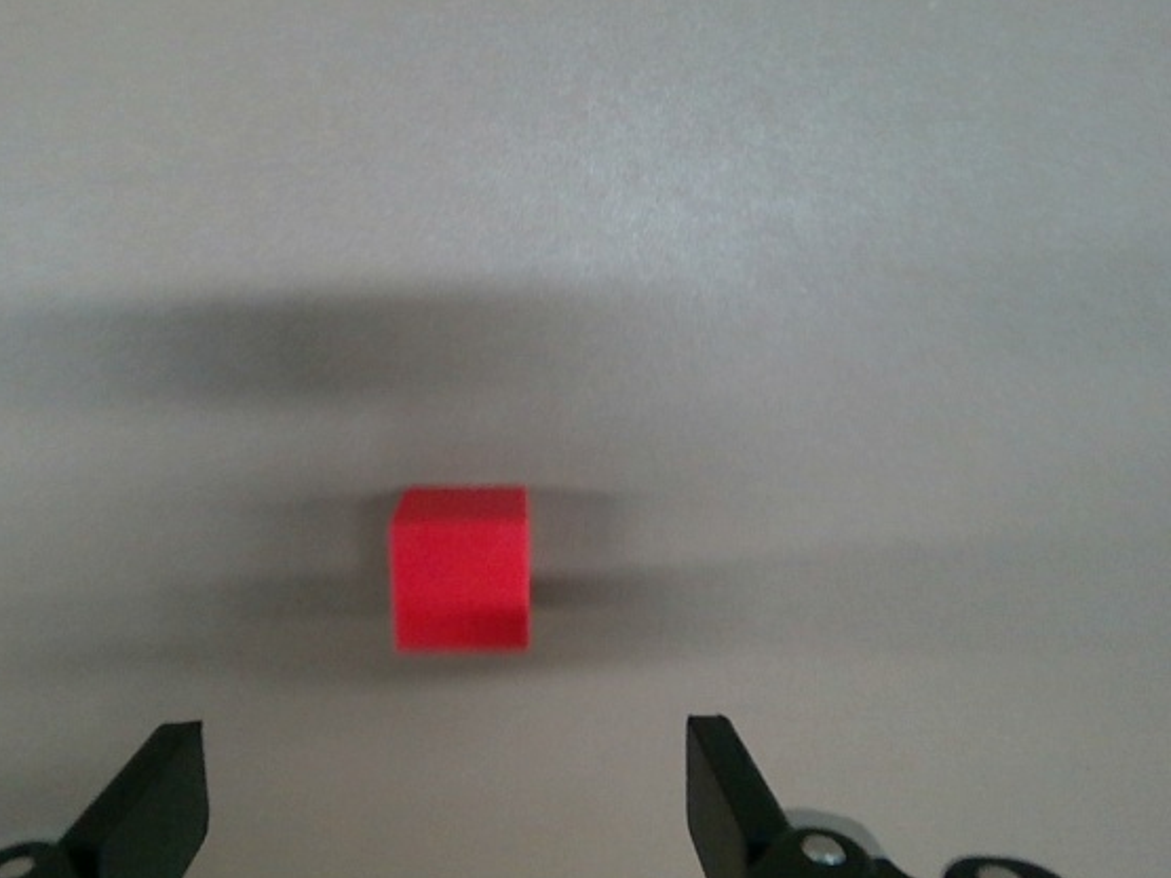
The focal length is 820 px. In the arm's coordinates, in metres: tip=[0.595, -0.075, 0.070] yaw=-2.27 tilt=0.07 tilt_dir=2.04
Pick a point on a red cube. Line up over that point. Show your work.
Red cube: at (461, 539)
Where the gripper would land: (459, 651)
Gap right in the picture ≈ 0.001 m
Gap up in the picture ≈ 0.028 m
Picture right, in the arm's axes = (cos(yaw), sin(yaw)) = (cos(-2.27), sin(-2.27)) = (-0.644, -0.765)
Picture up, in the arm's axes = (-sin(yaw), cos(yaw)) = (0.765, -0.644)
Move = gap right × picture right + gap up × picture up = 0.001 × (-0.644, -0.765) + 0.028 × (0.765, -0.644) = (0.021, -0.019) m
New position = tip + move = (0.595, -0.075) + (0.021, -0.019) = (0.616, -0.094) m
Length of the move = √(0.021² + (-0.019)²) = 0.028 m
Lined up before the move (within 0.02 m)? 0.028 ≥ 0.02, so no
